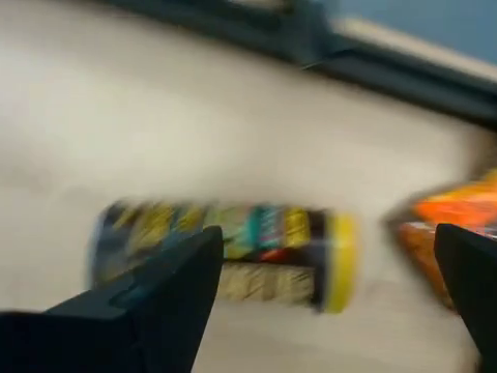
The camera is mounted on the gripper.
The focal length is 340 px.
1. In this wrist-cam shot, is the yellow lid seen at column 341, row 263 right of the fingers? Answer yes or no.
Yes.
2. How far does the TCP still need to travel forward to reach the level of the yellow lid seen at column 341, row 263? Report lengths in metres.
0.040 metres.
